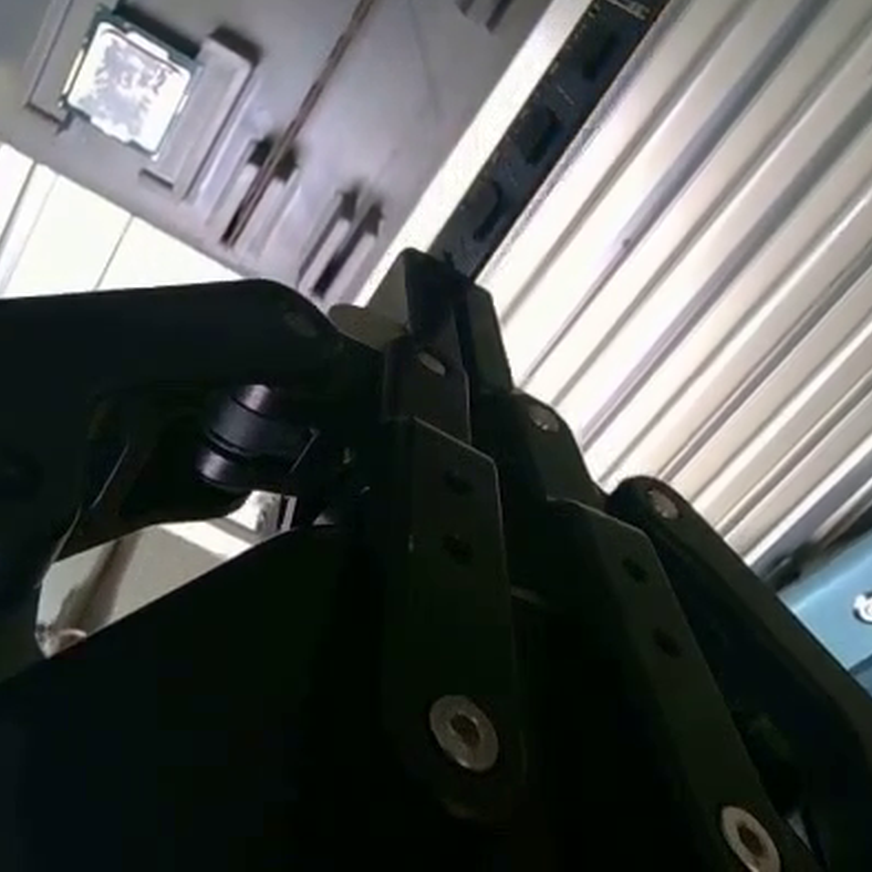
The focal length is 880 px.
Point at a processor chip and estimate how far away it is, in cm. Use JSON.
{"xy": [131, 80], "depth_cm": 28.5}
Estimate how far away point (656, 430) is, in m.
0.36
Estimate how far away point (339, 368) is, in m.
0.11
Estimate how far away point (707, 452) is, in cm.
36.4
